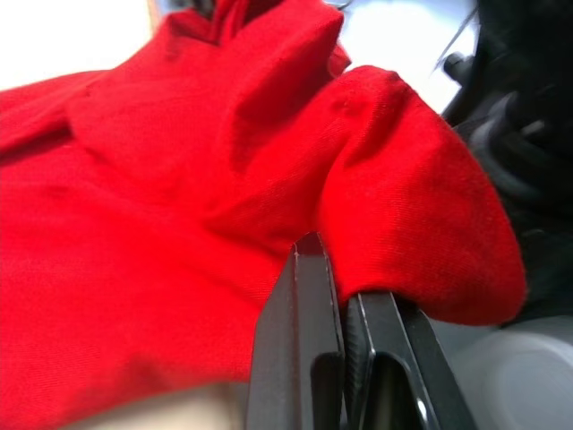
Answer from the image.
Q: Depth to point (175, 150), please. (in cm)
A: approx. 13cm
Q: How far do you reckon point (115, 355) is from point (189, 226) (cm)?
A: approx. 5cm
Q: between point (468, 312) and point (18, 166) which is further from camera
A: point (18, 166)
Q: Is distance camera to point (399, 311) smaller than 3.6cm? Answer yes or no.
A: no
